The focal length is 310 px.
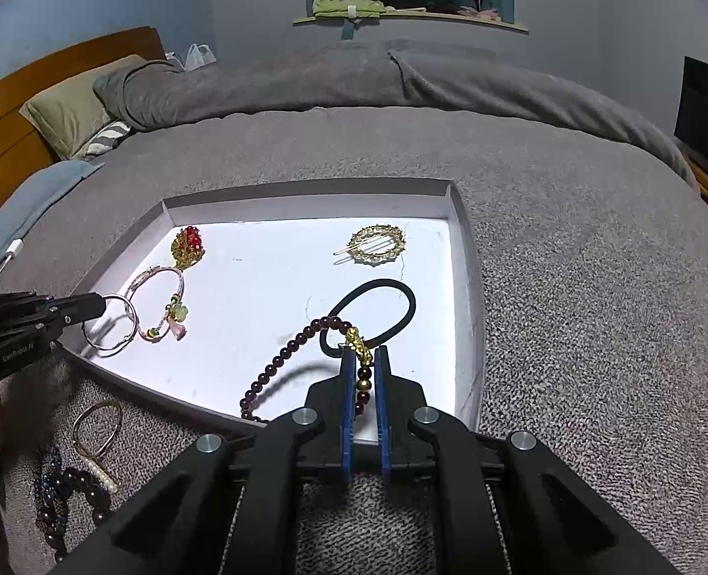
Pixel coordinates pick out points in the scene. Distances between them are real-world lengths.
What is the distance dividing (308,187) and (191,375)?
0.559 feet

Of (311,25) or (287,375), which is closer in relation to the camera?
(287,375)

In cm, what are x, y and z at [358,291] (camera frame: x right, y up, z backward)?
(0.3, -0.2, -19.3)

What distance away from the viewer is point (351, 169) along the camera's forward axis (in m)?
0.340

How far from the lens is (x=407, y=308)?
18.0cm

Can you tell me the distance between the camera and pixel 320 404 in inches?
3.42

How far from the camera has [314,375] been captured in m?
0.154

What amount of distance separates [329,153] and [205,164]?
21.1cm

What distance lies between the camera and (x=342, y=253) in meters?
0.223

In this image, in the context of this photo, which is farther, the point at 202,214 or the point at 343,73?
the point at 343,73

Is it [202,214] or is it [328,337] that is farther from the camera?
[202,214]

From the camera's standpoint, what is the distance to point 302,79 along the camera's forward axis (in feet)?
1.982

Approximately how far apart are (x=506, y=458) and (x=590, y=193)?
1.174 feet

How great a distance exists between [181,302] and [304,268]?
99mm

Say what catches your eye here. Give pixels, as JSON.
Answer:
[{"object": "dark bead bracelet", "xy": [286, 354]}]

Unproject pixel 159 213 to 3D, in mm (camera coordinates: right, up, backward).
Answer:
(-208, 77, -276)

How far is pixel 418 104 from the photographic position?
55.4 cm

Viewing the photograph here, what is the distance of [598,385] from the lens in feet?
0.405
